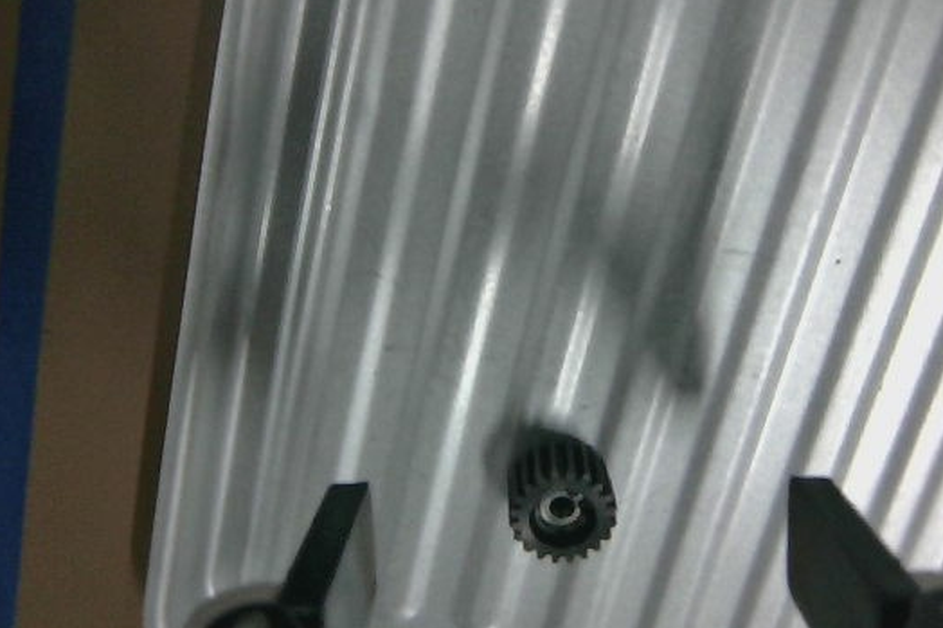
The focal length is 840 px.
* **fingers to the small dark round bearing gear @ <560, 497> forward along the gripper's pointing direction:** 0.9 cm
